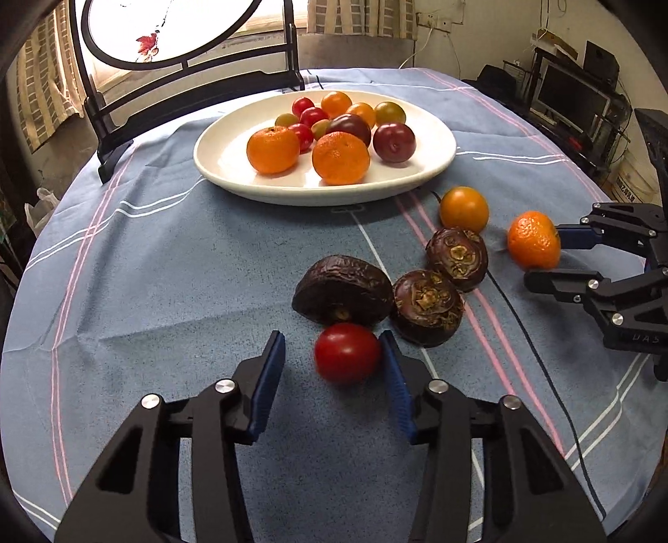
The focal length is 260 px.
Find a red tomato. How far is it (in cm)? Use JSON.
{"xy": [347, 353], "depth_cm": 10.2}
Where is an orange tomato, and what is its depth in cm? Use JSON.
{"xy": [464, 209], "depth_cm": 15.2}
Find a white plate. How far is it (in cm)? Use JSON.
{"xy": [234, 167], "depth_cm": 21.0}
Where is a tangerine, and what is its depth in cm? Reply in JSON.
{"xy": [533, 244], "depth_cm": 11.6}
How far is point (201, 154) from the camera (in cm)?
19.4
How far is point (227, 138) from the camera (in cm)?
23.5
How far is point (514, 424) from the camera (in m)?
0.05
